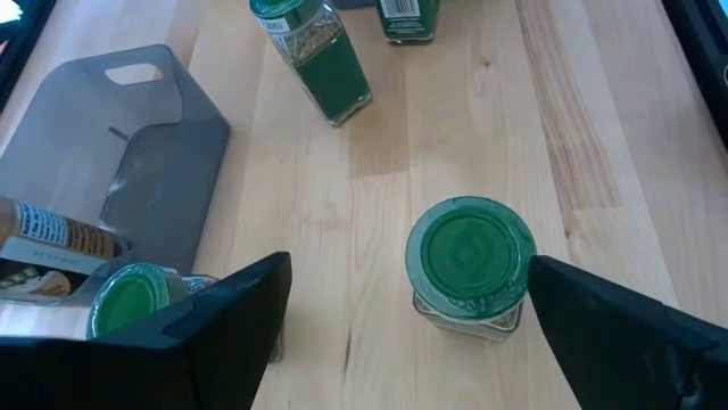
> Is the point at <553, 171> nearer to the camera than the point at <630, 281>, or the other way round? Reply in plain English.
Pretty sure it's the point at <630, 281>.
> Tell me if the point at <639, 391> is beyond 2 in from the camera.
Yes
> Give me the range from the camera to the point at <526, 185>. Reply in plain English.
It's 9.4 in away.
